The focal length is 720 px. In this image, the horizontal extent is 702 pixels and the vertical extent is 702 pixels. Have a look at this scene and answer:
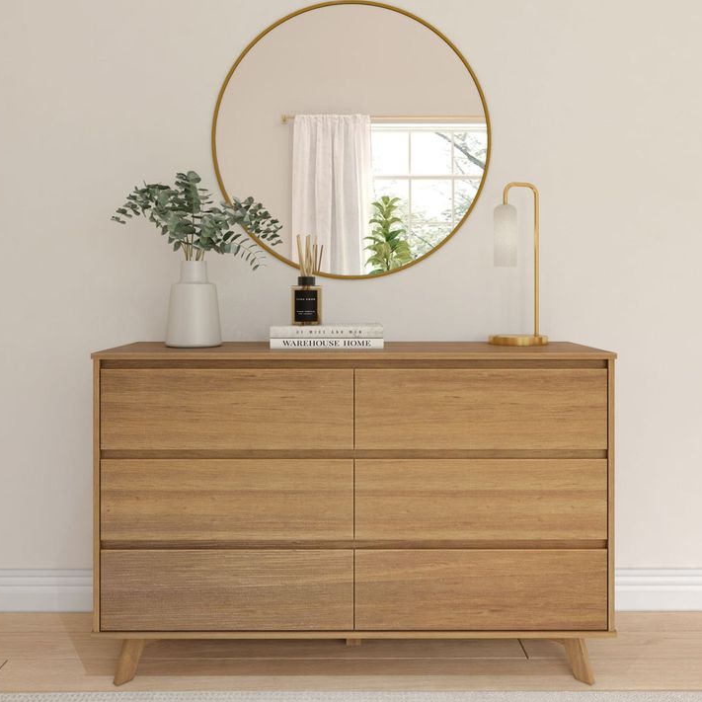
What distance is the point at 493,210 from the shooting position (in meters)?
2.43

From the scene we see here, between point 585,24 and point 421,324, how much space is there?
3.75ft

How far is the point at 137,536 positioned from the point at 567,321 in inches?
60.4

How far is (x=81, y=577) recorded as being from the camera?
2495 mm

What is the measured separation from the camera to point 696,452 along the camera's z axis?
2479mm

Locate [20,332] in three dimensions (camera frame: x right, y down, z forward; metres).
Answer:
(-1.14, -0.06, 2.46)

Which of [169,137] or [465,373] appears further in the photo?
[169,137]

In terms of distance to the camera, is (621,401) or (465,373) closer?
(465,373)

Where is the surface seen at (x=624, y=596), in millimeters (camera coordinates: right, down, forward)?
(945, 849, 2480)

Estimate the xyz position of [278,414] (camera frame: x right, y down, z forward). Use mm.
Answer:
(-193, 169, 1923)

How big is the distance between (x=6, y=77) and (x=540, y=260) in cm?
191

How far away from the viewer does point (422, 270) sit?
2.45 metres

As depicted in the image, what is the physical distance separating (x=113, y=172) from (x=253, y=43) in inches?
25.1

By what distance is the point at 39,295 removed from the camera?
2.45m

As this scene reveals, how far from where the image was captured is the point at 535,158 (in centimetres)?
242

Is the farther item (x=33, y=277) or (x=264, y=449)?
(x=33, y=277)

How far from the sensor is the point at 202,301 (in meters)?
2.11

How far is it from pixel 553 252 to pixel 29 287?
1.79m

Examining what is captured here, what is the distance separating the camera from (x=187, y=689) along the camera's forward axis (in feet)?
6.52

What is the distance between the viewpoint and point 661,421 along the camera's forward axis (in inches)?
97.4

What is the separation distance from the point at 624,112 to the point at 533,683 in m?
1.83
